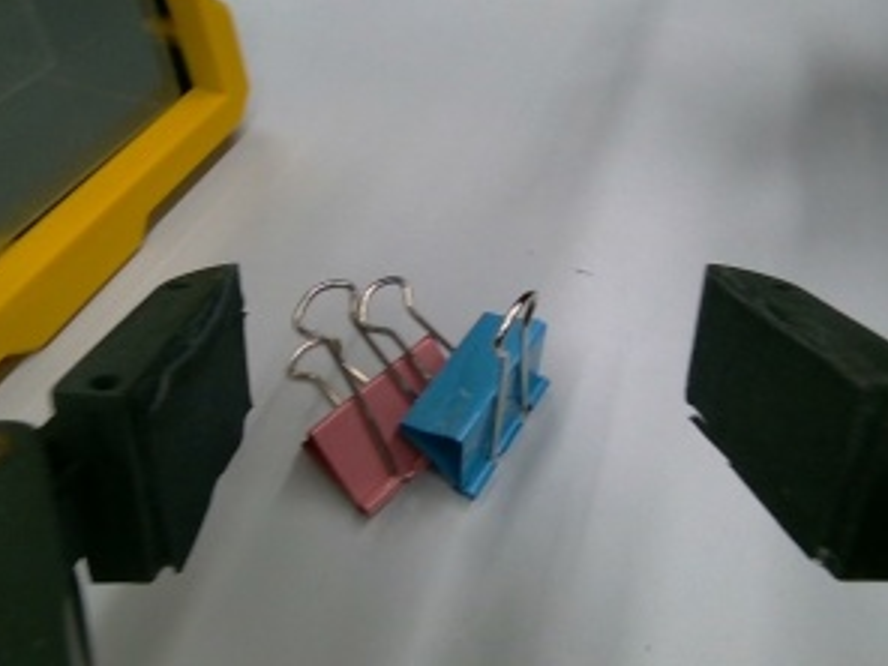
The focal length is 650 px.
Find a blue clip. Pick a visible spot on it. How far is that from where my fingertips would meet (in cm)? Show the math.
Where the fingertips would meet: pixel (484, 317), depth ≈ 11.2 cm
Blue clip: pixel (463, 421), depth ≈ 15.2 cm
Ahead = object depth − fingertip depth = 15.2 − 11.2 = 4.0 cm
Right of the fingertips ≈ -0.1 cm
Down from the fingertips ≈ 2.5 cm
Straight-line distance = √(ahead² + right² + down²) = √(4.0² + (-0.1)² + 2.5²) = 4.7 cm
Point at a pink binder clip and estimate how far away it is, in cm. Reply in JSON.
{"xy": [370, 460], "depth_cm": 16.4}
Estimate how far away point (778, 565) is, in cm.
15.6
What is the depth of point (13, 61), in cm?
18.1
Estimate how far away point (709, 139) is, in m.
0.261
